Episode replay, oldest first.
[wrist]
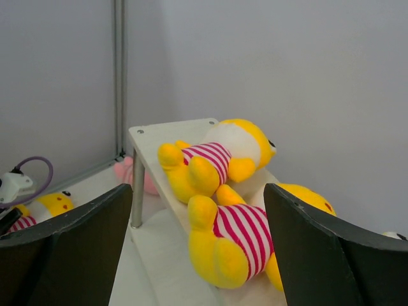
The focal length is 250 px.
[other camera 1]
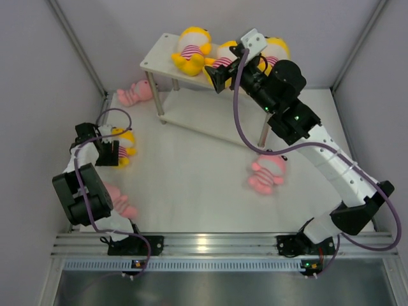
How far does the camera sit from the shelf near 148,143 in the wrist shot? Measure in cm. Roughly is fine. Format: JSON {"answer_cm": 44}
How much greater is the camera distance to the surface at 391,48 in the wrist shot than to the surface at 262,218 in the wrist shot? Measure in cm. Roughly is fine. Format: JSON {"answer_cm": 10}
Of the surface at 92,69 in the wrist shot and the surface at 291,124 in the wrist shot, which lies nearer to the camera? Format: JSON {"answer": "surface at 291,124 in the wrist shot"}
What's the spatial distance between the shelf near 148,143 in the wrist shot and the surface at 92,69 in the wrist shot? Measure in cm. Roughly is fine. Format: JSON {"answer_cm": 42}
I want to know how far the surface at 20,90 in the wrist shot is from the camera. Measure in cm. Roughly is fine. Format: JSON {"answer_cm": 60}
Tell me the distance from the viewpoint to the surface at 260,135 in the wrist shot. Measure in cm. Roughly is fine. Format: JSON {"answer_cm": 37}
